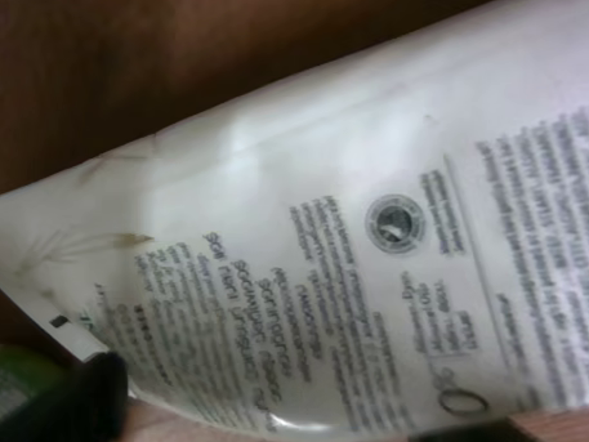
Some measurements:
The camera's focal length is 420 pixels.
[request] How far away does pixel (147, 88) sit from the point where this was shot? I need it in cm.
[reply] 10.5 cm
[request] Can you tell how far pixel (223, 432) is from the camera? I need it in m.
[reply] 0.129 m
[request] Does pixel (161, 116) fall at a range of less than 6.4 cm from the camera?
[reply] No
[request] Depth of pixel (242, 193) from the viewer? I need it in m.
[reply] 0.084 m
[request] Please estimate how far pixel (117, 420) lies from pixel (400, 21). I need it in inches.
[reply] 3.9 in
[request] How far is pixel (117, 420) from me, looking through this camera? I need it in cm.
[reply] 7.8 cm
